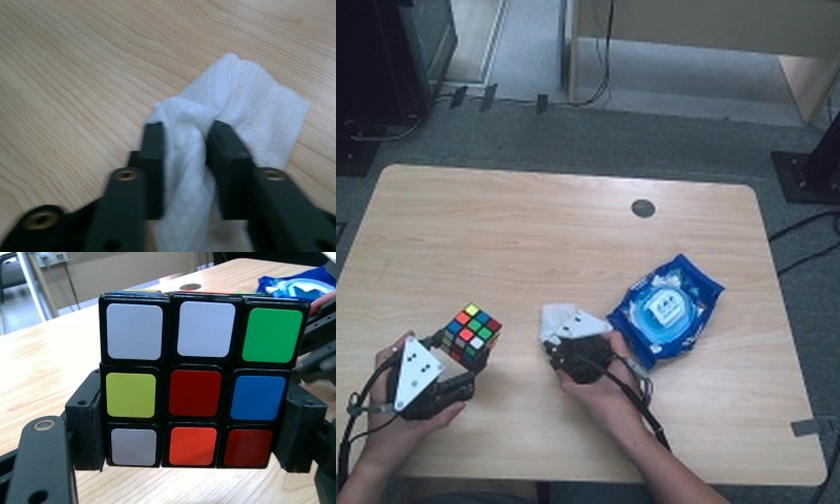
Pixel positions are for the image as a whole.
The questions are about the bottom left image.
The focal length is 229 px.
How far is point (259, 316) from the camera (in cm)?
6.8
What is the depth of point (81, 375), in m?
0.288
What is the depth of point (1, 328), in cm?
223.7
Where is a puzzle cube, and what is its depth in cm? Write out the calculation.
Location: (196, 380)
Opposite edges: (100, 378), (288, 381)
Apparent size = sqrt((288 - 100)**2 + (381 - 378)**2) = 188 px
Actual size ~ 6.2 cm
Distance = focal length * actual size / apparent size = 229 * 6.2 / 188 = 7.6 cm
